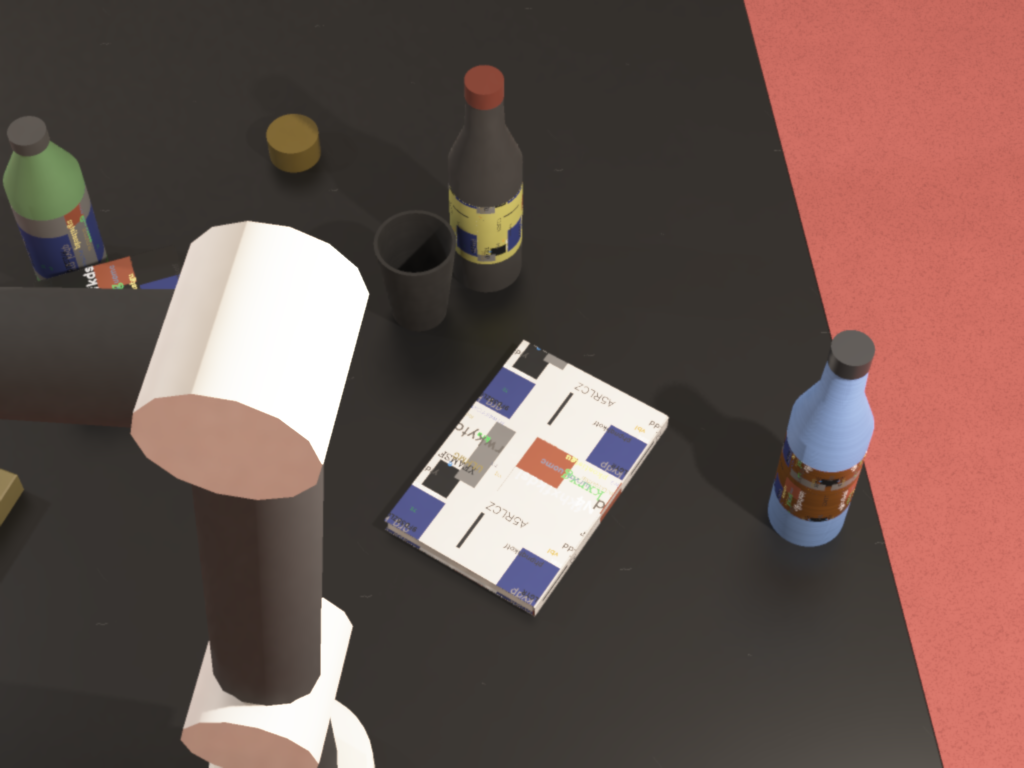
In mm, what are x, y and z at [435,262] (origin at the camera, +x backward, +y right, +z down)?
(-1509, -64, -102)

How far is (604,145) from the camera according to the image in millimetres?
1631

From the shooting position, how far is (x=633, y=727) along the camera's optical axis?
1325 mm

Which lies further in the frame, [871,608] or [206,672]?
[871,608]

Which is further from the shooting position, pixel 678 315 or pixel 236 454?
pixel 678 315

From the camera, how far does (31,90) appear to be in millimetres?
1665

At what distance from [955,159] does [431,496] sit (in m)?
1.290

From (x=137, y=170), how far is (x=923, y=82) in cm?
130.8

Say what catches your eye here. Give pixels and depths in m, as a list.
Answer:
- bottle (486, 188): 1.425 m
- book (527, 476): 1.424 m

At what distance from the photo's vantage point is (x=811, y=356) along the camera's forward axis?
4.940 ft

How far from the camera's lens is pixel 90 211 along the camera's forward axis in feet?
4.862

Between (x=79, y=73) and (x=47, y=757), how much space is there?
67.1cm

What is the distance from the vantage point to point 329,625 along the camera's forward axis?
1146 millimetres

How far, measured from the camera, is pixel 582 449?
1.437m

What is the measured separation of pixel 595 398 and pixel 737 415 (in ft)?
0.386

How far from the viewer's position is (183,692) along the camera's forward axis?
1.340 metres

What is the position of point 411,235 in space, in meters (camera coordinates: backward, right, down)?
(-1.490, -0.083, -0.123)
